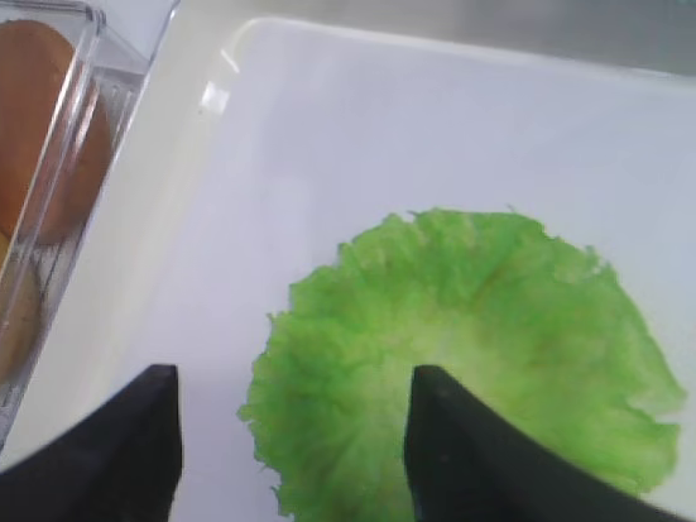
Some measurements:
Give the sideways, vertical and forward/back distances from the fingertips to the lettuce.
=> Right 5.4 centimetres, then up 0.2 centimetres, then forward 5.3 centimetres.
